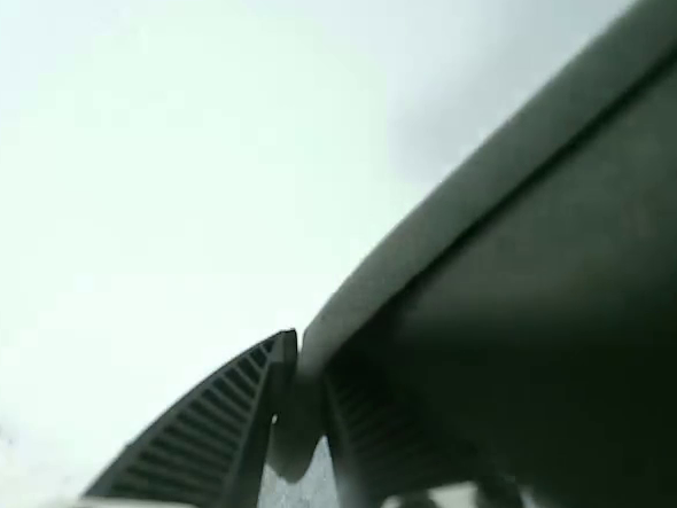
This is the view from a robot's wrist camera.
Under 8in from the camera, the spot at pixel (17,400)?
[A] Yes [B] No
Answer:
[B]
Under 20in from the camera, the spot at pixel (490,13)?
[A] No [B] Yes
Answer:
[B]
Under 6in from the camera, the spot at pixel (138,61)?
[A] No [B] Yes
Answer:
[A]
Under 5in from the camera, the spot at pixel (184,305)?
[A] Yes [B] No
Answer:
[B]
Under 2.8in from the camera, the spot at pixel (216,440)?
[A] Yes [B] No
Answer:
[B]
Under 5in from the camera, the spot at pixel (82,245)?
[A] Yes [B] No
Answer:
[B]
